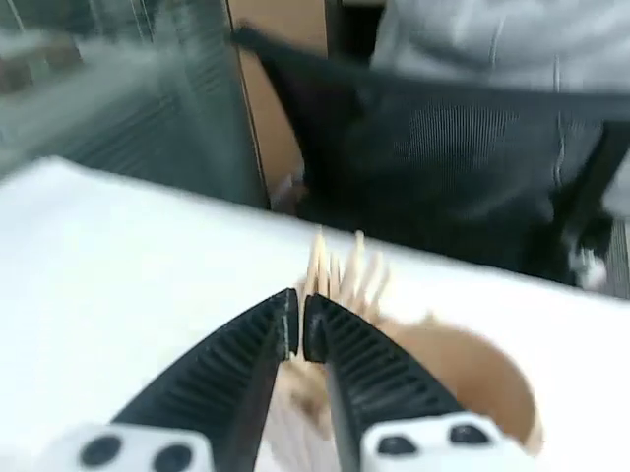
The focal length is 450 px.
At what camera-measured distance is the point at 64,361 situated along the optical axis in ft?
1.34

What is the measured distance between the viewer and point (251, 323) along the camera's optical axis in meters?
0.12

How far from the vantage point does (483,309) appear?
0.41 meters

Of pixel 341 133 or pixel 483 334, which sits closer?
pixel 483 334

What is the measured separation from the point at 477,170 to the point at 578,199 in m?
0.10

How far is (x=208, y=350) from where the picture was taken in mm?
104

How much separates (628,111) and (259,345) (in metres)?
0.38

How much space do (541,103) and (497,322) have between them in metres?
0.19

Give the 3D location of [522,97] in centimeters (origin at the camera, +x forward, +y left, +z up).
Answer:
(38.6, -18.2, 11.3)

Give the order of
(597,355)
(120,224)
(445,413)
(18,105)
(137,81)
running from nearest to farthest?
(445,413) → (597,355) → (120,224) → (18,105) → (137,81)

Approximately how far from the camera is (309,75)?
1.622 feet

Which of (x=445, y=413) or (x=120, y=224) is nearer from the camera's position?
(x=445, y=413)

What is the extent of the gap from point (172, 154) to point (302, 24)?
39.6cm

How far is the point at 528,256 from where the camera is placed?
22.27 inches

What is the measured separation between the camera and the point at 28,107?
2.257ft

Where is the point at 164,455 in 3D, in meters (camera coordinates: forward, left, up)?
(0.072, 0.023, -0.036)

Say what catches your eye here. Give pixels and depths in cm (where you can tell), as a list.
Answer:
- dark chair (464, 148): 47.4 cm
- upright chopsticks (340, 270)

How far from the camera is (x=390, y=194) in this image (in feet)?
1.94
